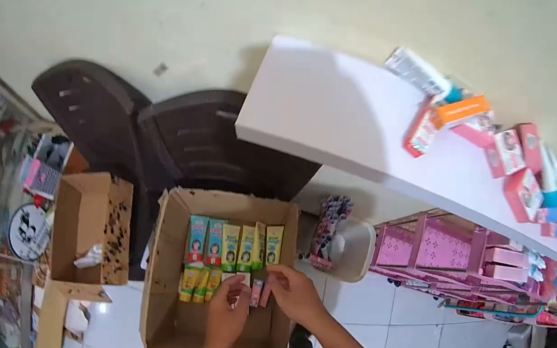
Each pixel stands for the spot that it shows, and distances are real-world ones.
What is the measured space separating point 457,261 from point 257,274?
0.694 metres

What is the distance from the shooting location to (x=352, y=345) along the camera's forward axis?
36.1 centimetres

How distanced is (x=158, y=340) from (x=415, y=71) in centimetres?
74.7

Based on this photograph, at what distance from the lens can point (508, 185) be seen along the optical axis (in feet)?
0.987

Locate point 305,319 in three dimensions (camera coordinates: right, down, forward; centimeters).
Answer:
(4.4, 23.1, 40.1)

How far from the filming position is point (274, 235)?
33.42 inches

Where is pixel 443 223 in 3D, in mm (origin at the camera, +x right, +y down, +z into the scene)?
(565, 154, 818)

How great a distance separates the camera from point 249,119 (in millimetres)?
317

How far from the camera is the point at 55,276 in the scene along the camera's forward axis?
1.919ft

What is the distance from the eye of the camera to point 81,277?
0.703 m

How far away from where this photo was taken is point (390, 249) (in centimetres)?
104.3

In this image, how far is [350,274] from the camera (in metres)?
1.051

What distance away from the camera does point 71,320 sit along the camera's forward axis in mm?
893

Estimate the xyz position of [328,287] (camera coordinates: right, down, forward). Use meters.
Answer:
(0.240, 0.533, 1.226)
